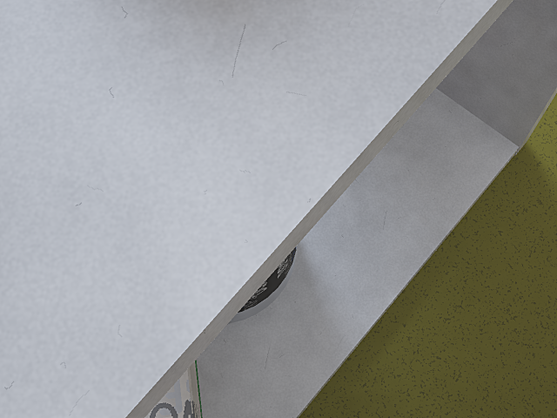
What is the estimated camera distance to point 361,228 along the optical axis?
38.2cm

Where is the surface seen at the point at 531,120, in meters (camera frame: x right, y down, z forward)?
(0.110, -0.038, 0.373)

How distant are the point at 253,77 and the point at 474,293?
27.3cm

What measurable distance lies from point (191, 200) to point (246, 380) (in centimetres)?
24.6

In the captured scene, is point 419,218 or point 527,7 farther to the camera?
point 419,218

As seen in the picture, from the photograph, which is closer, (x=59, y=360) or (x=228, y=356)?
(x=59, y=360)

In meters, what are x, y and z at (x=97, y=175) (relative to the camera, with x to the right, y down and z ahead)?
(-0.026, -0.005, 0.125)

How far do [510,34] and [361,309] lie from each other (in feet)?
0.422

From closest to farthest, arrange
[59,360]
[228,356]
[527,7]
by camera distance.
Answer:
[59,360] → [527,7] → [228,356]

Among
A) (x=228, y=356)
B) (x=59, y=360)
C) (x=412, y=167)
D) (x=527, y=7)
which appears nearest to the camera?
(x=59, y=360)

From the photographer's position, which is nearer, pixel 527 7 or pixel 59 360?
pixel 59 360

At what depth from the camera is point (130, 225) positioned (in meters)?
0.122

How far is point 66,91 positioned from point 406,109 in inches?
2.04

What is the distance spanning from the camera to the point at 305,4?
5.32 inches

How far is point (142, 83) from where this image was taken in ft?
0.427

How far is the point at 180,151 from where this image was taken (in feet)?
0.414

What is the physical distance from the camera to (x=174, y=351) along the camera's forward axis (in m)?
0.116

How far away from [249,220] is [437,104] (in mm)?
297

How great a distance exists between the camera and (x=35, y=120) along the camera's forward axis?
12.8 centimetres

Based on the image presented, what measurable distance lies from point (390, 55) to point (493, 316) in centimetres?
26.7

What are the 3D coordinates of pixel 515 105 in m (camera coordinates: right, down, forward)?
(0.103, -0.045, 0.372)

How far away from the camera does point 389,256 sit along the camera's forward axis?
1.239 feet

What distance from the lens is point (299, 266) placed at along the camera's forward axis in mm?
376
